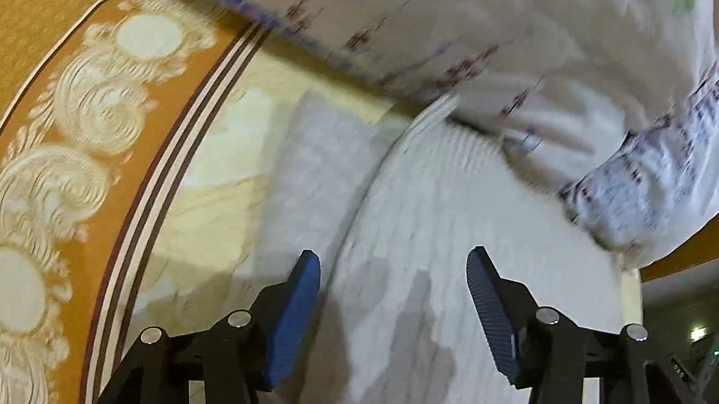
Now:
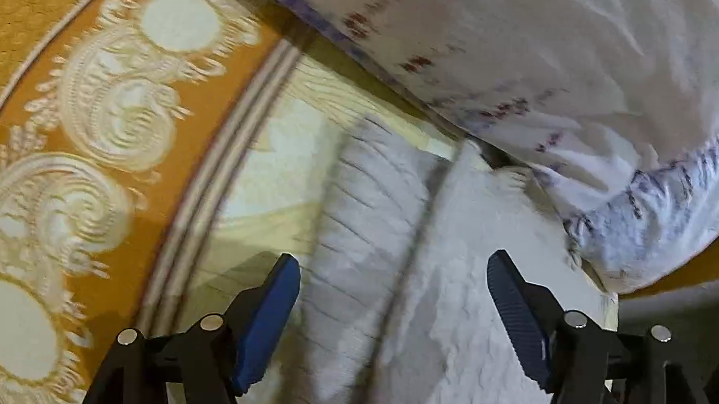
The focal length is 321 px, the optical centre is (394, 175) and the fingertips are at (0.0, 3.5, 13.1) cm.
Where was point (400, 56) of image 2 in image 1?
[341, 38]
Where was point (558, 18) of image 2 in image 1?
out of view
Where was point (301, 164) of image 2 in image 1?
[255, 143]
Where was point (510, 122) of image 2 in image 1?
[466, 88]
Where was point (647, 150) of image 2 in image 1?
[628, 105]
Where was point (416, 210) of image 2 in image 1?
[362, 180]
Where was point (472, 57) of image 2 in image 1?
[402, 25]
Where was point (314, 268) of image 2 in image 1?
[267, 235]
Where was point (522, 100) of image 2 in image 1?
[467, 62]
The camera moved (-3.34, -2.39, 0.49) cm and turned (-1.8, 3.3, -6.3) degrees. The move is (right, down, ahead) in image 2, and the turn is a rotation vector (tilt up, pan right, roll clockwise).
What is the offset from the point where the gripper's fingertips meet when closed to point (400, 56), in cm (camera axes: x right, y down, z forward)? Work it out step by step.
Match in image 1: (341, 38)
Lens distortion: small
With the camera's turn undone = (341, 38) rotated by (1.8, -3.3, 6.3) degrees = (337, 18)
Parallax in x = 337 − 400 = -63 px
Pixels from centre = 337 − 394 = -57 px
Depth = (focal length × move right − pixels from centre × move ahead) ÷ parallax = (321 × (-3.34) − (-57) × 0.49) ÷ (-63) = (-1072.14 − (-27.93)) ÷ (-63) = -1044.21 ÷ (-63) = 16.6 cm
Right of the camera ≈ 0.3 cm
Down from the camera ≈ -6.4 cm
Offset = (right, down, depth) − fingertips = (0.3, -6.4, 16.6) − (0.0, 3.5, 13.1) = (0.3, -9.9, 3.5) cm
Would the fingertips close on that exact spot? no
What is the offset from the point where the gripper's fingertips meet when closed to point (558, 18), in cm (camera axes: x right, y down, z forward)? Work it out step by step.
Match in image 1: out of view, so can't triangulate
Depth ≈ 11.1 cm
Right of the camera ≈ 6.9 cm
Down from the camera ≈ -6.6 cm
Offset = (right, down, depth) − fingertips = (6.9, -6.6, 11.1) − (0.0, 3.5, 13.1) = (6.9, -10.1, -2.0) cm
Would the fingertips close on that exact spot? no
